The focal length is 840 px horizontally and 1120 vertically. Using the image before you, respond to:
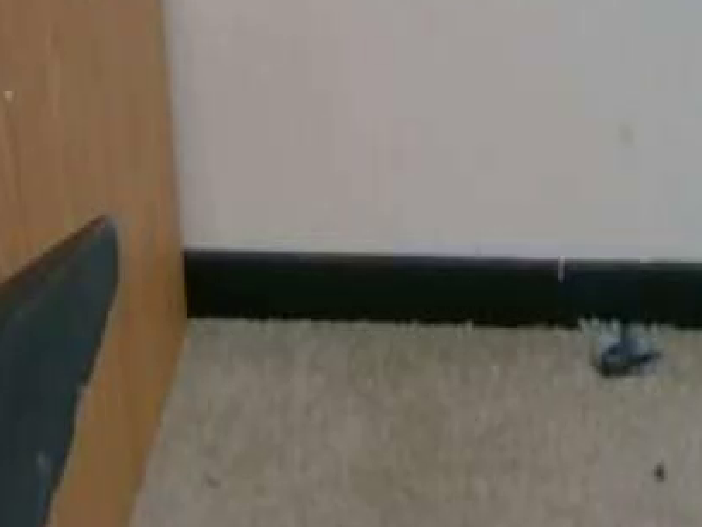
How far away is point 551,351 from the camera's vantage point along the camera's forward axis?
773mm

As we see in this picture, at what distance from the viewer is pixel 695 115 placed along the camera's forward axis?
2.400ft

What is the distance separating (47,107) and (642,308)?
1.866 feet

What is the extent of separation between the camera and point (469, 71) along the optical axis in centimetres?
72.5

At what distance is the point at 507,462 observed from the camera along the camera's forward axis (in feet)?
2.222

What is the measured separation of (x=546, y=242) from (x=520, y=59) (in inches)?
5.76

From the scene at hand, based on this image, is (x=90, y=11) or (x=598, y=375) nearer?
(x=90, y=11)

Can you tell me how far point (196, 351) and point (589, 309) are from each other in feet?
1.216

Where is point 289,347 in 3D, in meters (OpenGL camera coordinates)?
(-0.055, -0.055, -0.775)

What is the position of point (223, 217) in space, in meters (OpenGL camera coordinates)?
(-0.118, 0.034, -0.793)

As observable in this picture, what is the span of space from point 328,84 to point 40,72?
31.4 centimetres

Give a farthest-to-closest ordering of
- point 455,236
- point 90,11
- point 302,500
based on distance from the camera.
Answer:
1. point 455,236
2. point 302,500
3. point 90,11

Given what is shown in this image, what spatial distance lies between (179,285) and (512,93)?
32.4 centimetres

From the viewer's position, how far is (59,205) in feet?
1.629

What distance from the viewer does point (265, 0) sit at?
706 millimetres

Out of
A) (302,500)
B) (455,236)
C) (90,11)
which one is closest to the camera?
(90,11)

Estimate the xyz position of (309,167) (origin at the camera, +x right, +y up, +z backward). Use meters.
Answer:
(-0.037, 0.068, -0.771)

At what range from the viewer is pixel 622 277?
31.31 inches

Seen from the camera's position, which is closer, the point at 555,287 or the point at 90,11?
the point at 90,11

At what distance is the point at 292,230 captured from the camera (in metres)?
0.798

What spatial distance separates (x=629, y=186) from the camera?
765mm

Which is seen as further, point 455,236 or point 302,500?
point 455,236

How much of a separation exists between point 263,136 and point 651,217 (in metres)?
0.366
